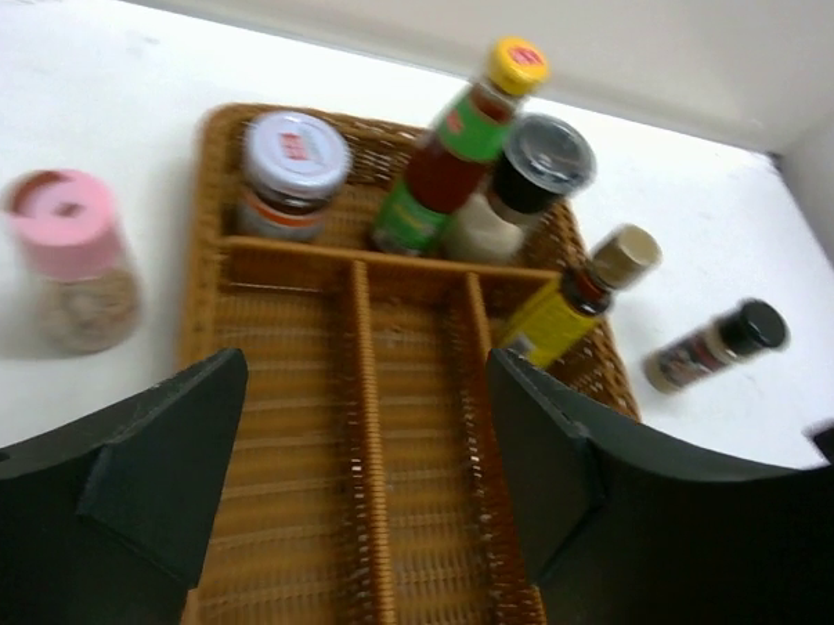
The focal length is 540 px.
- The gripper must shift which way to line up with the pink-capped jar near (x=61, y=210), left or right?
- Going by the photo, left.
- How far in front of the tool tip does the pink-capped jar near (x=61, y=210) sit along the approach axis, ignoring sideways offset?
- About 11.3 cm, forward only.
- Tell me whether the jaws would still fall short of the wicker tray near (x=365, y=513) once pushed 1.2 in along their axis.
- no
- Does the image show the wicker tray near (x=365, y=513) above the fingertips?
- No.
